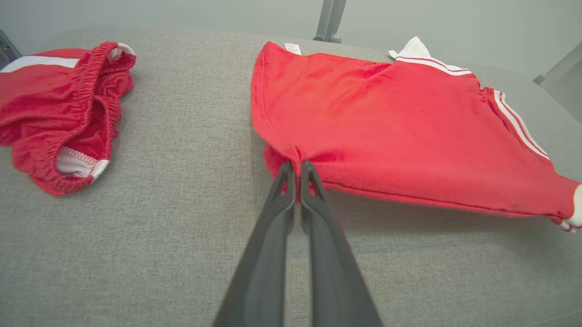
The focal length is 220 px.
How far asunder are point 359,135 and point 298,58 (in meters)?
0.169

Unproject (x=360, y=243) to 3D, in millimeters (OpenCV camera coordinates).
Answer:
(68, 85, 216)

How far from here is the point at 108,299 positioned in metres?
0.166

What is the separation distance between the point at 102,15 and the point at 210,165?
2.334 feet

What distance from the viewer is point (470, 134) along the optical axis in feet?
1.018

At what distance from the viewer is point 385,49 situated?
771mm

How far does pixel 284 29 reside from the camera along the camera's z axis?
2.237 ft

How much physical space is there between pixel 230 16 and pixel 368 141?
0.606 m

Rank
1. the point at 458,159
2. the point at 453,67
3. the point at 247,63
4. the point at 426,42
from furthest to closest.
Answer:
the point at 426,42
the point at 453,67
the point at 247,63
the point at 458,159

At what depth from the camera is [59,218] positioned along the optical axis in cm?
18.7

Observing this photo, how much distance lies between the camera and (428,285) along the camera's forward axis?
8.19 inches

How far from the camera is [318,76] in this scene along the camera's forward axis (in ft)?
1.086

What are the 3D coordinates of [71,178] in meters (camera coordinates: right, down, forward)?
(-0.196, 0.020, 0.192)

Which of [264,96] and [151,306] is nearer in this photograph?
[151,306]

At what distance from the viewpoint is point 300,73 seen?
32.8cm

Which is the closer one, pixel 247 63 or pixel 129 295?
pixel 129 295

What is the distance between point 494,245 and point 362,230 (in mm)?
156

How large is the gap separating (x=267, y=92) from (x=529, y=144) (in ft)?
1.311

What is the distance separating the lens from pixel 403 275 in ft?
0.683

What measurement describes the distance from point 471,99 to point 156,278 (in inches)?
19.31

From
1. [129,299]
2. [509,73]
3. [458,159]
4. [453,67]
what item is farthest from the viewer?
[509,73]

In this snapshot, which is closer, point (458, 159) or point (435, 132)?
point (458, 159)

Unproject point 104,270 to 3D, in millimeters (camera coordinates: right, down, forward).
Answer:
(-151, 94, 174)
